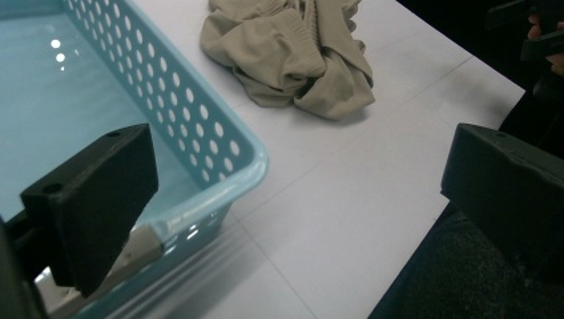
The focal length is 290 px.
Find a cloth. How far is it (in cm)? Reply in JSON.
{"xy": [282, 41], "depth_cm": 27.4}
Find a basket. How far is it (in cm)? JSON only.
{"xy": [96, 76], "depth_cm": 24.2}
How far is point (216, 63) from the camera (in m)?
0.299
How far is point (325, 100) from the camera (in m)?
0.278
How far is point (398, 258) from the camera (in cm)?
23.2
